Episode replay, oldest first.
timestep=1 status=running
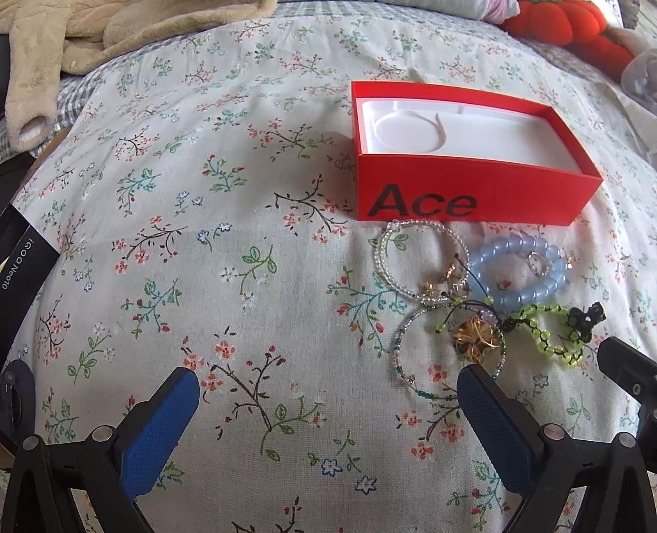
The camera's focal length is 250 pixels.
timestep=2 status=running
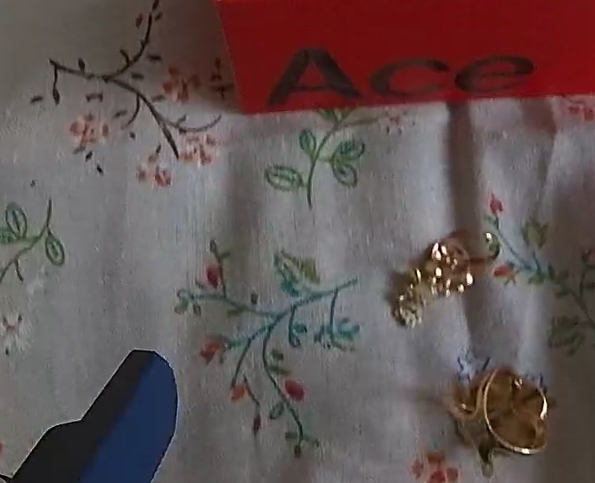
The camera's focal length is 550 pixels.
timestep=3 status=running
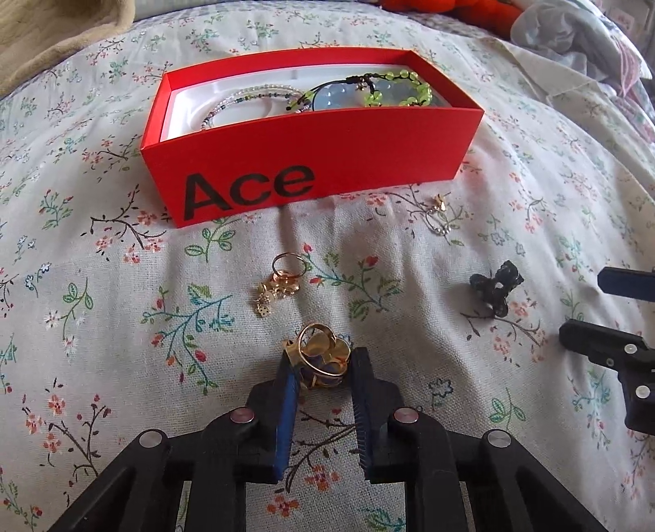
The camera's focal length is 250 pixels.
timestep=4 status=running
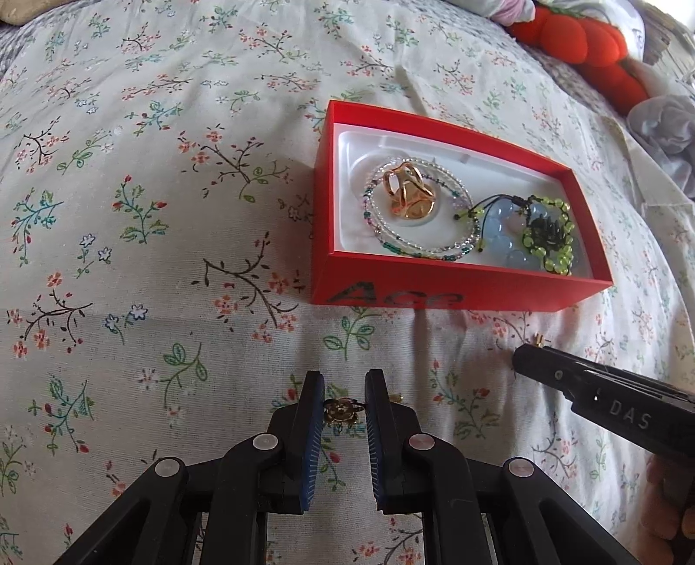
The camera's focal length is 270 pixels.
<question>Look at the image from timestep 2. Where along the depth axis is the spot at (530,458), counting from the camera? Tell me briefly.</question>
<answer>Approximately 15.4cm.</answer>
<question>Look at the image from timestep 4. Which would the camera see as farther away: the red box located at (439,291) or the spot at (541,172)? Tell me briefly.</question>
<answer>The spot at (541,172).</answer>
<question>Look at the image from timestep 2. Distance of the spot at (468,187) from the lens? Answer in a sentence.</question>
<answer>Its depth is about 17.6cm.</answer>
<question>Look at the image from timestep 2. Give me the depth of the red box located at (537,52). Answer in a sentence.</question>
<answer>That's 15.4cm.</answer>
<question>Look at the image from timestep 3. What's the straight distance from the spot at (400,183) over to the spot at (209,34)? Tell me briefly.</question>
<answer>About 35.5cm.</answer>
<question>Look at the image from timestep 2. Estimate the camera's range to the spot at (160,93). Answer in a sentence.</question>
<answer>It's about 17.7cm away.</answer>
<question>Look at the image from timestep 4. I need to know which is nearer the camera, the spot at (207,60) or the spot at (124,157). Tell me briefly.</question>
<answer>Looks like the spot at (124,157).</answer>
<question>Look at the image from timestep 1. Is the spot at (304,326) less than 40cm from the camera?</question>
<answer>yes</answer>
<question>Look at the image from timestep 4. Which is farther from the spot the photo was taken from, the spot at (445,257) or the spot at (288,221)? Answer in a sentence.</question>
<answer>The spot at (288,221) is further.</answer>
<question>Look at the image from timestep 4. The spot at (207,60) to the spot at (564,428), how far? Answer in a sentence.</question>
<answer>The distance is about 43.2cm.</answer>
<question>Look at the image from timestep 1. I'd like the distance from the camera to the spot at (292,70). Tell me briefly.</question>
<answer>Roughly 34.8cm.</answer>
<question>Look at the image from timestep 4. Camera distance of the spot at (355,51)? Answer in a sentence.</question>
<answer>The camera is 27.6cm from the spot at (355,51).</answer>
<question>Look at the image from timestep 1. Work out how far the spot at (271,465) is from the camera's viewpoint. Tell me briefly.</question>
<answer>Looks like 12.1cm.</answer>
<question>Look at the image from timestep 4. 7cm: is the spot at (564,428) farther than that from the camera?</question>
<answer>yes</answer>
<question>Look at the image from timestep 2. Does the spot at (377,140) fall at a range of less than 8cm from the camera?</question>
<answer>no</answer>
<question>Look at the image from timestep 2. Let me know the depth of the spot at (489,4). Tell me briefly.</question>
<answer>13.2cm from the camera.</answer>
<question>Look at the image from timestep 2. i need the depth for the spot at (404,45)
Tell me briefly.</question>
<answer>Roughly 14.9cm.</answer>
